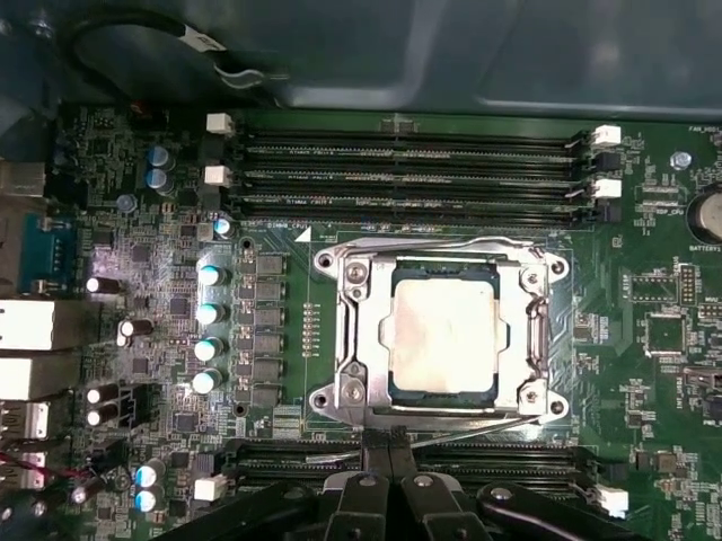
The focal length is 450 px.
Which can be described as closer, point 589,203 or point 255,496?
point 255,496

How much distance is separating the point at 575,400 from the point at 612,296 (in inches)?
1.76

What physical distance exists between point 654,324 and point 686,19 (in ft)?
0.366

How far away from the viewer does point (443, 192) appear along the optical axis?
0.181 metres

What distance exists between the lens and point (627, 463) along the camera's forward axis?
0.178m

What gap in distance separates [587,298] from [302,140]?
0.132m

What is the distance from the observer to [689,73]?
5.96 inches

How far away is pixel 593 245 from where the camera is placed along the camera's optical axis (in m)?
0.182

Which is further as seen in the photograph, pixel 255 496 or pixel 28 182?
pixel 28 182

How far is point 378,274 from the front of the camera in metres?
0.175

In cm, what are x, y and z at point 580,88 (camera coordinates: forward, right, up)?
(16.4, 8.2, 6.9)

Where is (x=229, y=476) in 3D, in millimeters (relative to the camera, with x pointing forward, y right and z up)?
(164, -48, -74)

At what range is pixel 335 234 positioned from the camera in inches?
7.14

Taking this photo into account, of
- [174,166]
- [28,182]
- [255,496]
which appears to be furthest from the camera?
[174,166]

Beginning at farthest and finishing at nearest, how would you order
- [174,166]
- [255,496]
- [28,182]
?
[174,166] → [28,182] → [255,496]

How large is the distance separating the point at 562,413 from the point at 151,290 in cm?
17.1

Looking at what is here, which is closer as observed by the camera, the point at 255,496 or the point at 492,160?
the point at 255,496

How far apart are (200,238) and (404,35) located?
0.107 m

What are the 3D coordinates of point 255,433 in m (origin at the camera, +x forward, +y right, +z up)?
(0.177, -0.041, -0.063)

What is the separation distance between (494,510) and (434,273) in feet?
0.303

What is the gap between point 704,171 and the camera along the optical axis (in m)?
0.185

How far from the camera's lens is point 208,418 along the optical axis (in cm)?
17.7

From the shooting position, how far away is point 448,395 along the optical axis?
0.575 ft
